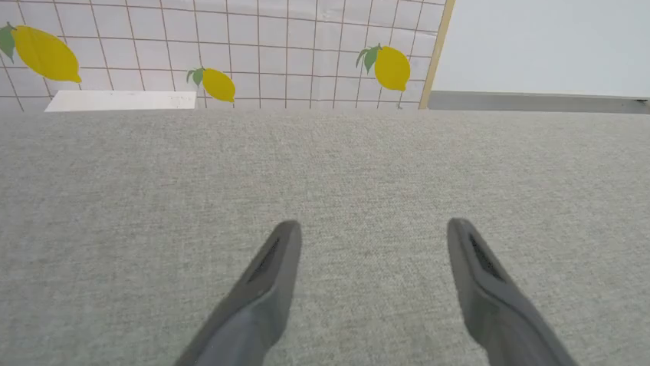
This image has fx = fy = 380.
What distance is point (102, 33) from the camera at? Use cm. ~58.3 cm.
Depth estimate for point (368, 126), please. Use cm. ~24.6 cm.
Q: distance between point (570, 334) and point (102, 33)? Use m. ~0.670 m.
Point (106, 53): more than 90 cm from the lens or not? No.
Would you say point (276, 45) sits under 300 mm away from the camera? No.
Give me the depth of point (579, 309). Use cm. ~13.1 cm.
